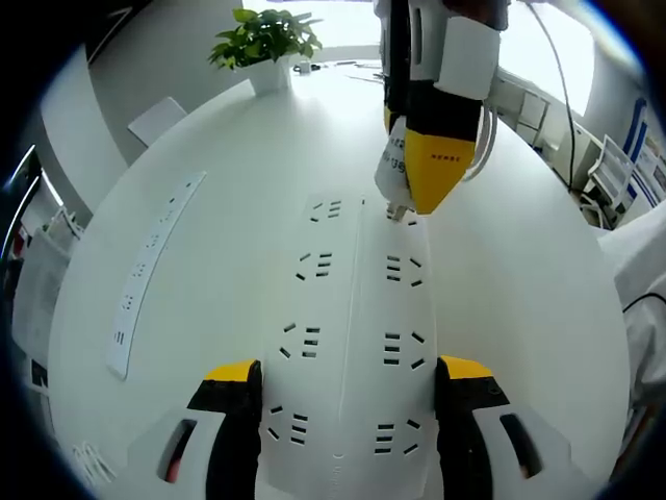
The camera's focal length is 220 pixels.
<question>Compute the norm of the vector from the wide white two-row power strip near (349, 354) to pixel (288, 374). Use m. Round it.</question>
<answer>0.03 meters</answer>
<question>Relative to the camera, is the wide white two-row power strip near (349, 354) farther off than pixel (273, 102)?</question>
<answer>no</answer>
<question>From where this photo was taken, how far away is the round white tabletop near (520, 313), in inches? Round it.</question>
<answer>5 inches</answer>
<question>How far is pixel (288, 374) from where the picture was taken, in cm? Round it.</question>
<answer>9 centimeters</answer>
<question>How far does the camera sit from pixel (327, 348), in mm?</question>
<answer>96 millimeters</answer>
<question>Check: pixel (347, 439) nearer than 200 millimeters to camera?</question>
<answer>yes</answer>
